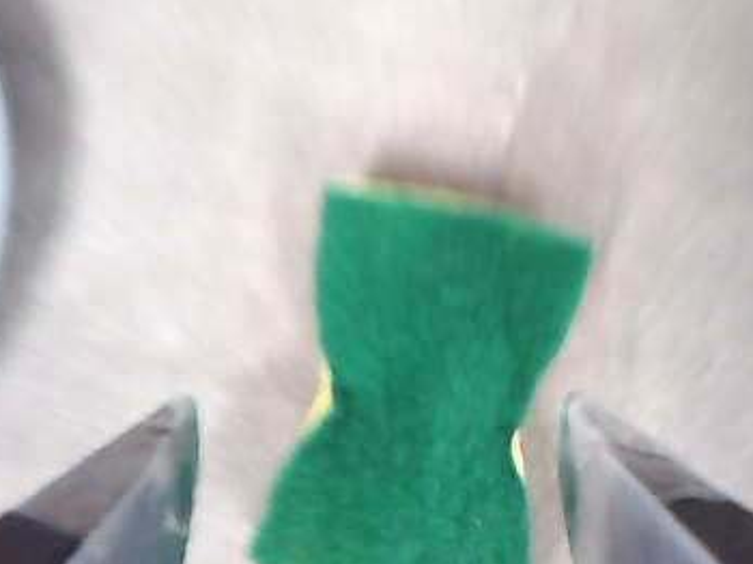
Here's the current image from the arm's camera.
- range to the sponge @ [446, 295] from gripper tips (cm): 11
